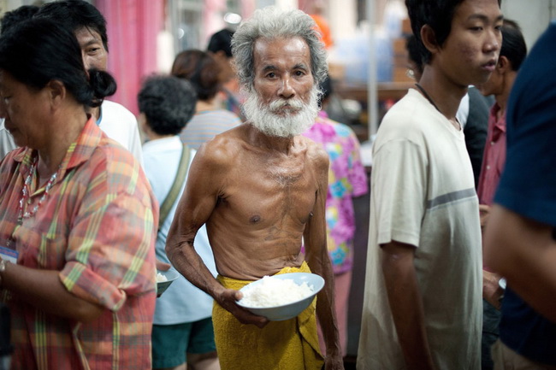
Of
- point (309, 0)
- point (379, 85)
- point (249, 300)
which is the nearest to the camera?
point (249, 300)

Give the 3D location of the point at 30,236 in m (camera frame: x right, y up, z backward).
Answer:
(-0.72, -0.15, -1.74)

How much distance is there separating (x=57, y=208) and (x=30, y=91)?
0.35 m

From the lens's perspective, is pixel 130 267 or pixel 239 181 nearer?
pixel 130 267

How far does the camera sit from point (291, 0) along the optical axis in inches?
332

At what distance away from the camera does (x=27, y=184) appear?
74.5 inches

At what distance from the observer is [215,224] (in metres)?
2.35

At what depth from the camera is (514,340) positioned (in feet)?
4.84

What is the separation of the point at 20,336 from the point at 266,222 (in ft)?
3.12

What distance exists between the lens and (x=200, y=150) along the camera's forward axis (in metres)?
2.29

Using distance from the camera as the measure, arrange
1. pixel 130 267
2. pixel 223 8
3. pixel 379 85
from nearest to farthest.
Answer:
pixel 130 267, pixel 379 85, pixel 223 8

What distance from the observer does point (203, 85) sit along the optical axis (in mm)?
4426

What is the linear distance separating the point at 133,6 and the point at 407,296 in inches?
188

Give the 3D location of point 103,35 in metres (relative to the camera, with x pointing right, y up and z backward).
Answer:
(-0.84, 0.73, -2.90)

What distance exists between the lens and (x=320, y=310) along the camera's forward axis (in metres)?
2.50

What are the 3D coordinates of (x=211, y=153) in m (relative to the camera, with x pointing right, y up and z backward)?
(-0.25, 0.12, -2.27)

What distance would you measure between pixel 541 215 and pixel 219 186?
1344mm

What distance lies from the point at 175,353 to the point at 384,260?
1.99m

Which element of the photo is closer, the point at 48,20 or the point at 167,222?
the point at 48,20

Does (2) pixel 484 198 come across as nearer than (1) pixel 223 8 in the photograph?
Yes

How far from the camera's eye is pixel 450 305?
1957 millimetres

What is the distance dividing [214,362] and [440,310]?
205 cm

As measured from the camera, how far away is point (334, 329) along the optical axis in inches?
98.9
